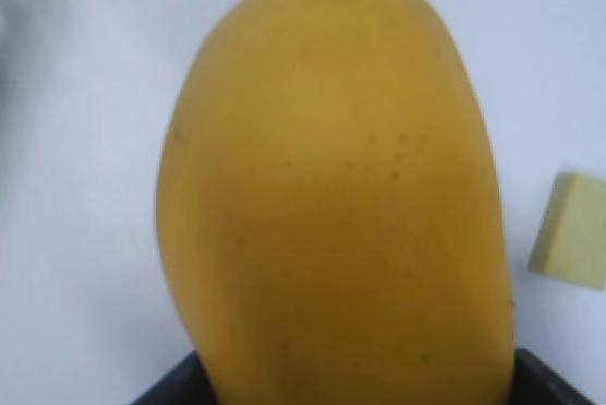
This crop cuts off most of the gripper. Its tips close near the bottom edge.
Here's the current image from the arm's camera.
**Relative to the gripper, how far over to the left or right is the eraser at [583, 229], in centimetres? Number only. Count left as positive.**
-6.9

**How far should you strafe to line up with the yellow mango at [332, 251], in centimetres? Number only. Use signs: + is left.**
0.4

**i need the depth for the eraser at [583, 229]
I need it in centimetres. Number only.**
16.4

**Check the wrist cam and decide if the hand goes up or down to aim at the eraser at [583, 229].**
up

